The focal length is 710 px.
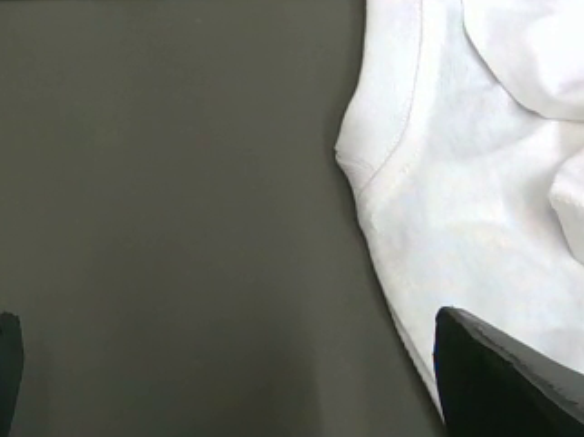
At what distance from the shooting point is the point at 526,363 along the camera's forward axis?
0.11m

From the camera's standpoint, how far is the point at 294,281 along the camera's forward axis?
0.21 metres

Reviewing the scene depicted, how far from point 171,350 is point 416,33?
0.14 meters

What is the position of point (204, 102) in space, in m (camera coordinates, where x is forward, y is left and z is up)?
(0.234, 0.030, 0.038)

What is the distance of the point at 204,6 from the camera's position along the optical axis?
25.4 centimetres

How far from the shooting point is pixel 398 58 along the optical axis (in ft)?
0.79

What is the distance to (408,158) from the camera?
0.23 m

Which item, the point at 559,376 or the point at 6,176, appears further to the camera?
the point at 6,176

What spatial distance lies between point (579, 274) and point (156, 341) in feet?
0.41

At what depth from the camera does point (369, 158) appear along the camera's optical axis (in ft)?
0.73

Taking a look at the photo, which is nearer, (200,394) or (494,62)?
(200,394)

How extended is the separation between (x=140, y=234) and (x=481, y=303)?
0.331 ft

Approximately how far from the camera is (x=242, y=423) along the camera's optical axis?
186mm

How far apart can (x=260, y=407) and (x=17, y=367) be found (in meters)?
0.07

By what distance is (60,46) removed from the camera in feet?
0.79

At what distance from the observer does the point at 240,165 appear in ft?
0.73

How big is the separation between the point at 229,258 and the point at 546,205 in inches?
3.84

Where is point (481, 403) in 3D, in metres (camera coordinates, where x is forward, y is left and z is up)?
(0.123, -0.032, -0.032)

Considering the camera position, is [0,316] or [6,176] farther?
[6,176]

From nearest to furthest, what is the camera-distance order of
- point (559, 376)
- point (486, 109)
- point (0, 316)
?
point (559, 376)
point (0, 316)
point (486, 109)

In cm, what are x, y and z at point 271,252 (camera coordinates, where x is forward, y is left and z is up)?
(21.1, 0.7, -1.0)

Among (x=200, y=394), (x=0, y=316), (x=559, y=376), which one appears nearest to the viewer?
(x=559, y=376)

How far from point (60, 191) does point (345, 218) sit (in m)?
0.09
